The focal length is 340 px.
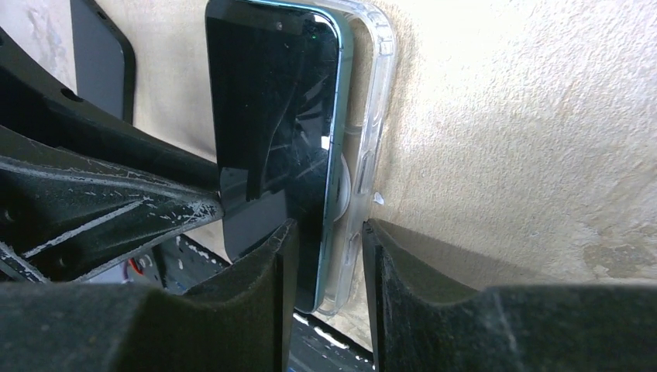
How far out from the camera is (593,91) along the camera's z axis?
8.6 centimetres

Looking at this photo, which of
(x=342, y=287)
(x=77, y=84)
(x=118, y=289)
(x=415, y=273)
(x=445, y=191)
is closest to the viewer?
(x=118, y=289)

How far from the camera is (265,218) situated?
0.17m

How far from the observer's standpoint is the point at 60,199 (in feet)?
0.45

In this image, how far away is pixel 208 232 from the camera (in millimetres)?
257

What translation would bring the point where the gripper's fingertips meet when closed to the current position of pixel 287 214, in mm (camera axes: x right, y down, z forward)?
(-20, -5, 7)

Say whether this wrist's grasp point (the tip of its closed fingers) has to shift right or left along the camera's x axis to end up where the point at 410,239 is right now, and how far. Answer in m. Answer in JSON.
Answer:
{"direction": "right", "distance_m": 0.033}

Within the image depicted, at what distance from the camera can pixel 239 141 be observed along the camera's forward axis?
0.16 metres

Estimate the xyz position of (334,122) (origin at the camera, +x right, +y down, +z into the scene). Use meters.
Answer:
(0.000, -0.026, 0.125)

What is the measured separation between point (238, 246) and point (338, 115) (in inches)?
4.22

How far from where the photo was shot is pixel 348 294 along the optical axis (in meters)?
0.18

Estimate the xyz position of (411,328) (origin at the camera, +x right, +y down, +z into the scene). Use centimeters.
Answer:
(1.2, 2.2, 5.4)

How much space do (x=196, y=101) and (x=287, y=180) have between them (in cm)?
9.4

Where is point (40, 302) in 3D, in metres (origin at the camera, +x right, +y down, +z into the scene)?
(-0.030, 0.011, 0.034)

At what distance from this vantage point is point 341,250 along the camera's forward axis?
0.16 metres

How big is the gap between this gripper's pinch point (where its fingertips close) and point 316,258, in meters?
0.02

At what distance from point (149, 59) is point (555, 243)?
24.3 centimetres

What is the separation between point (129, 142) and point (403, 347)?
15.8cm

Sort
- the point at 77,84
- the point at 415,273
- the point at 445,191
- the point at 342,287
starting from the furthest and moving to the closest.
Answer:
the point at 77,84 → the point at 342,287 → the point at 445,191 → the point at 415,273

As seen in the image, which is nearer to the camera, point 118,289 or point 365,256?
point 118,289

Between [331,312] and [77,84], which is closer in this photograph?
[331,312]

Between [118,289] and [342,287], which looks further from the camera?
[342,287]

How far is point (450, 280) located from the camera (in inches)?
3.23

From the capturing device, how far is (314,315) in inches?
8.19

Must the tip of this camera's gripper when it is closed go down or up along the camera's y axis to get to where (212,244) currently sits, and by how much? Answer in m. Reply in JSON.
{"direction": "down", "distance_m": 0.026}

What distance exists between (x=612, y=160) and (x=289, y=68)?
10.5 cm
